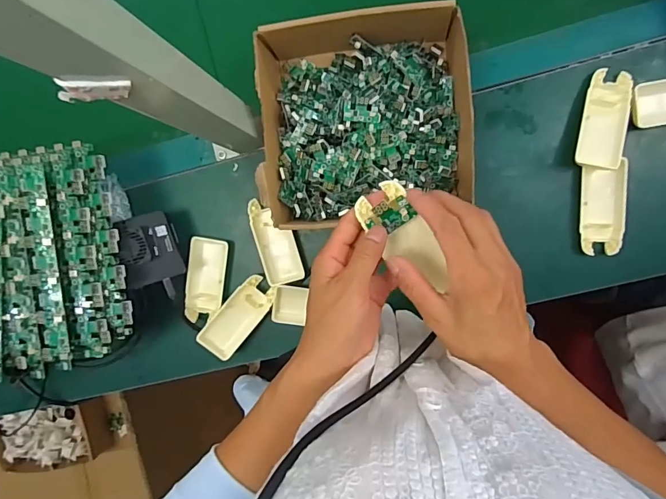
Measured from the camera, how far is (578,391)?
295 millimetres

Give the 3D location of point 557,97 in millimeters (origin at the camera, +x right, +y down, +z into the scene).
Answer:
(251, -169, 473)

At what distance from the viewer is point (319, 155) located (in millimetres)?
478

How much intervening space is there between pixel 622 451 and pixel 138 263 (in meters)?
0.478

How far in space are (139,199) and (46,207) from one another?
0.121m

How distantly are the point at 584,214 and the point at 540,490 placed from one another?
1.262ft

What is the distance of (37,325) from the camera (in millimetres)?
466

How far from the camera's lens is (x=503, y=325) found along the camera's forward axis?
0.922 feet

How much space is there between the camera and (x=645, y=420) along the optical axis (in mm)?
591

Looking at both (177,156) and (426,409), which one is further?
(177,156)

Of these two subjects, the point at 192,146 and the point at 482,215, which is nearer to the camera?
the point at 482,215

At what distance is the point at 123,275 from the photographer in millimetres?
479

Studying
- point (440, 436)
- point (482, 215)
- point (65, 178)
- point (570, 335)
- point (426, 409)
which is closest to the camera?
point (440, 436)

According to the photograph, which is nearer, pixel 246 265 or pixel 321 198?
pixel 321 198

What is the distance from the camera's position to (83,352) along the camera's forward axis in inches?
18.80

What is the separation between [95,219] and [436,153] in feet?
1.217

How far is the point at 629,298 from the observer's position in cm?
69.6

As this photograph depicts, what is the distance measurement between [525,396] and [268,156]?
333mm

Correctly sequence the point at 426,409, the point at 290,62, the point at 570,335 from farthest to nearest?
the point at 570,335 > the point at 290,62 > the point at 426,409

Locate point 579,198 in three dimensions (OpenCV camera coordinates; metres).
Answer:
(0.275, -0.057, 0.471)

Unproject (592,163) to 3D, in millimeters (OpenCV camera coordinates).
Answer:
(278, -92, 451)

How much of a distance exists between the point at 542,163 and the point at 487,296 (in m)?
0.280

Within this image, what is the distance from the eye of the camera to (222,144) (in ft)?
1.745
